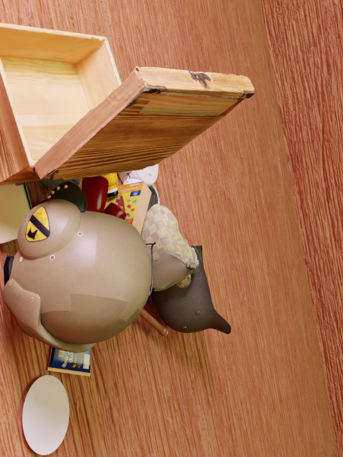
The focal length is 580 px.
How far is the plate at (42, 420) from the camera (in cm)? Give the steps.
Edge pixels: (45, 374), (45, 455)
Real size ≈ 14.3 cm
Apparent size = 455 - 374 = 81 px
Distance from the camera = focal length * real size / apparent size = 580 * 14.3 / 81 = 102.4 cm
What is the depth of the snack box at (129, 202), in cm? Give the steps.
Edge pixels: (107, 201), (141, 232)
Real size ≈ 10.3 cm
Apparent size = sqrt((141 - 107)^2 + (232 - 201)^2) = 46 px
Distance from the camera = focal length * real size / apparent size = 580 * 10.3 / 46 = 129.9 cm
